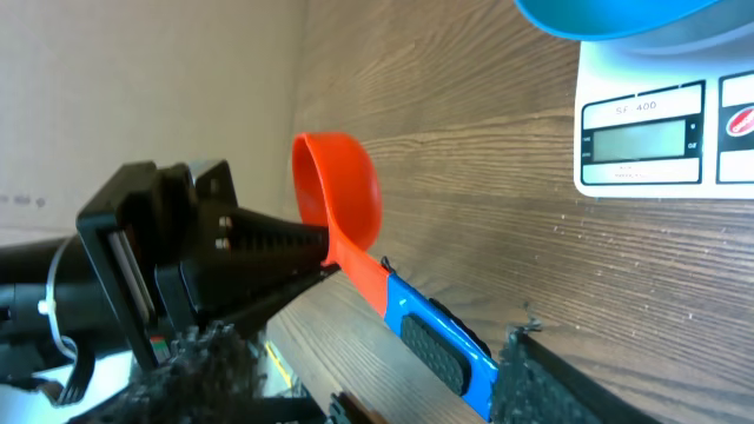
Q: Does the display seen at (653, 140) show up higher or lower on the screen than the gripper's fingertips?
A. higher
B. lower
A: A.
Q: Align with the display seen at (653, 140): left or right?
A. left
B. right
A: B.
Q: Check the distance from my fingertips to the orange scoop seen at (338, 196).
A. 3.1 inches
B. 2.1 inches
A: A.
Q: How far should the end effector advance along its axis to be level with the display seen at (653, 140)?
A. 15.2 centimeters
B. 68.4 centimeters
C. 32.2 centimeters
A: A.
